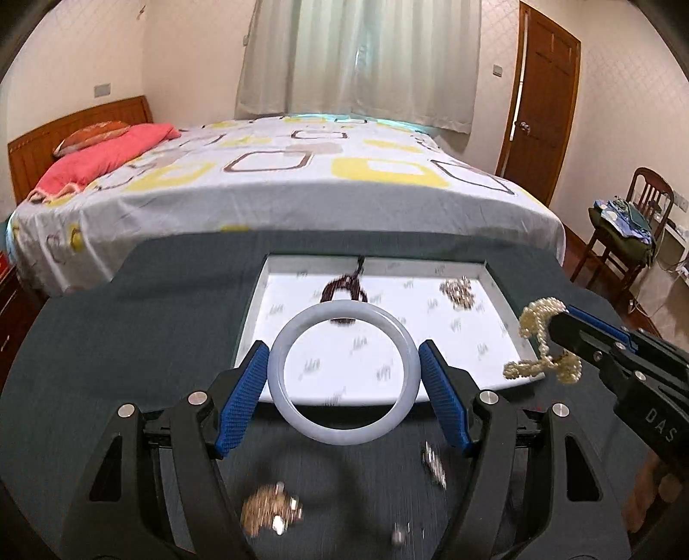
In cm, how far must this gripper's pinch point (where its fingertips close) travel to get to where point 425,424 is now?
14.9

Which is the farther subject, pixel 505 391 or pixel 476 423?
pixel 505 391

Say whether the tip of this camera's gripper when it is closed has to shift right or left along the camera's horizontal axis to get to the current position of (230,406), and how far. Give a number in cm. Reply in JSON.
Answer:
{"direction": "left", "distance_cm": 3.6}

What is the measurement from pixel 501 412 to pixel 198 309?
1.104 feet

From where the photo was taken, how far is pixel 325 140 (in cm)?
86.2

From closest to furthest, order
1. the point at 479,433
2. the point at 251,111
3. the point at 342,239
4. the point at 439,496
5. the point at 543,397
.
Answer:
the point at 479,433 < the point at 439,496 < the point at 543,397 < the point at 342,239 < the point at 251,111

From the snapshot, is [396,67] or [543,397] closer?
[543,397]

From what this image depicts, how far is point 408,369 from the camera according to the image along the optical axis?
108mm

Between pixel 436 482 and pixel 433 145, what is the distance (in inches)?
56.51

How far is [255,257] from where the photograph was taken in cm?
40.9

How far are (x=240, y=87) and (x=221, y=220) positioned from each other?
60.45 inches

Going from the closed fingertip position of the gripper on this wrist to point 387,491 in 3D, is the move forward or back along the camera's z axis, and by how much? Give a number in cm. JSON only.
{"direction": "forward", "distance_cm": 3.1}

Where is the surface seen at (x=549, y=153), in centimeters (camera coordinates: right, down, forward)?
(184.5, -113.6, 166.7)

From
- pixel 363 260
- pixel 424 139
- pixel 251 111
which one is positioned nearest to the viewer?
pixel 363 260

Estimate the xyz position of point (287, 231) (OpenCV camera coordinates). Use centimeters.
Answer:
(-10.7, -8.9, 48.5)

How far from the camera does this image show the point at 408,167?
60.0 cm

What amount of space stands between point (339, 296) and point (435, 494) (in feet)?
0.820

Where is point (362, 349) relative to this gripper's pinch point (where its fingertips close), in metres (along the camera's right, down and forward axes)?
(0.019, 0.040, 0.145)

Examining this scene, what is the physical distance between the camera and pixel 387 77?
1.336m

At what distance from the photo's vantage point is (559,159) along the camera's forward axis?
1704 millimetres

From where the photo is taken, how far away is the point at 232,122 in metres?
1.398

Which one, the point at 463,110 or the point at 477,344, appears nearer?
the point at 477,344

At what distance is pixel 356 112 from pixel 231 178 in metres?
1.387

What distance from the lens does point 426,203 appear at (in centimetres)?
49.8

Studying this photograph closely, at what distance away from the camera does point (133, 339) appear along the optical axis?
24.8cm

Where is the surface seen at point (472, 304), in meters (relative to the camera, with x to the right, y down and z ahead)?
(0.176, 0.036, 0.337)

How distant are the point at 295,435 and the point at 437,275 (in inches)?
11.34
